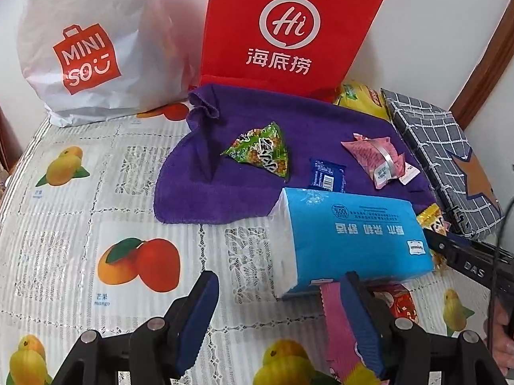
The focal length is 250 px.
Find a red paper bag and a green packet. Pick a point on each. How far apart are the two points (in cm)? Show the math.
Red paper bag: pixel (291, 15), depth ≈ 25.0 cm
Green packet: pixel (260, 148), depth ≈ 26.6 cm
Offset in the image plane ≈ 19.8 cm
Depth offset = 26.6 - 25.0 = 1.6 cm
Total distance = √(offset in the image plane² + depth offset²) = √(19.8² + 1.6²) = 19.9 cm
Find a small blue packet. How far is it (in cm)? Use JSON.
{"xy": [328, 176], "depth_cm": 29.3}
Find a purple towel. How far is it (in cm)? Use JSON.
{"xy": [202, 185], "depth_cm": 21.6}
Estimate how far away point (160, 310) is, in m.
0.18
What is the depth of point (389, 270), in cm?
19.5
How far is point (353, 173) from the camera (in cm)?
33.6
